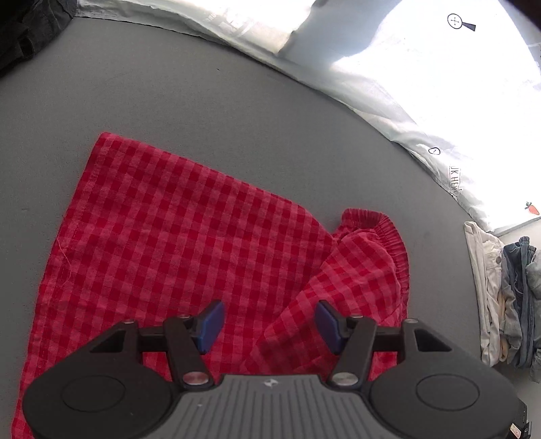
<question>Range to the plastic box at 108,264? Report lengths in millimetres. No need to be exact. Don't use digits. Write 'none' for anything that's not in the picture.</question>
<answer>none</answer>
<question>Point to a white printed sheet. Write 'none' for anything that's not in the picture.</question>
<answer>405,84</answer>
